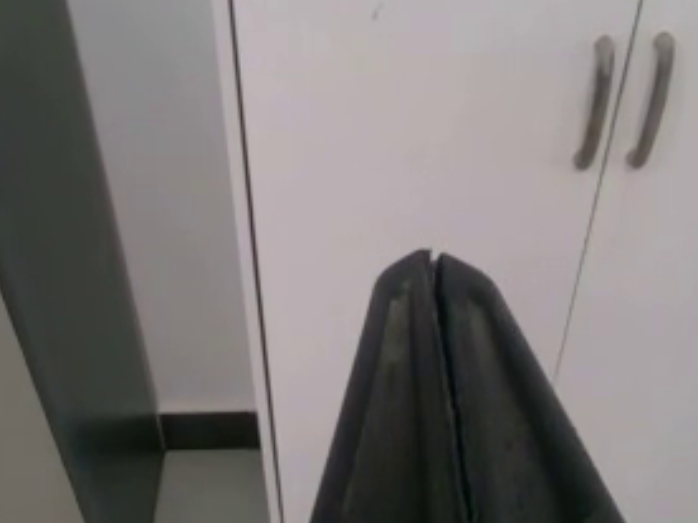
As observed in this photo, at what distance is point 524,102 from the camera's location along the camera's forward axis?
515mm

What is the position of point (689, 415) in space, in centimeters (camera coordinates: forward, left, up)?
(70.7, -29.6, -13.5)

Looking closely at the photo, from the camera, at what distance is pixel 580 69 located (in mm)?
504

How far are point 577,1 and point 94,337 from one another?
0.53 meters

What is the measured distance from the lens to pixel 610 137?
532mm

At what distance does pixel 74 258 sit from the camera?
2.390 feet

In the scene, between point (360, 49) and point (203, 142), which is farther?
point (203, 142)

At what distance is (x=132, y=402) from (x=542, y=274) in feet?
1.69

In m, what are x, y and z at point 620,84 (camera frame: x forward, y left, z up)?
(0.510, -0.166, 0.107)

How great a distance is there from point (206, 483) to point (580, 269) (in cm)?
60.6

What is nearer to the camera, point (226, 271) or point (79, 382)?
point (79, 382)

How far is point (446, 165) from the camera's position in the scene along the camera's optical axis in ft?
1.77

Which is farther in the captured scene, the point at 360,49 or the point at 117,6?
the point at 117,6

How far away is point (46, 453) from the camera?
0.70 meters

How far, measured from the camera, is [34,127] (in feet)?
2.10

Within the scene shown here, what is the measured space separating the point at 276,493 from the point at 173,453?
364 mm

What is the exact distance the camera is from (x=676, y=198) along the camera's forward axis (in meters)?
0.56

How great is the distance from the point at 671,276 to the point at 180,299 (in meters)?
0.54

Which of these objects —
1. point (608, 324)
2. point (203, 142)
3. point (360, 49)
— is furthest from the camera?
point (203, 142)

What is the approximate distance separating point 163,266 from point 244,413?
23.4 centimetres

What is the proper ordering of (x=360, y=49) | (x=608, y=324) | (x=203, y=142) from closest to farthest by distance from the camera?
(x=360, y=49) < (x=608, y=324) < (x=203, y=142)

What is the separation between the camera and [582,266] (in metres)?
0.60

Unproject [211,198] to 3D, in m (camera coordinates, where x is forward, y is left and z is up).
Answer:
(0.855, 0.141, 0.063)
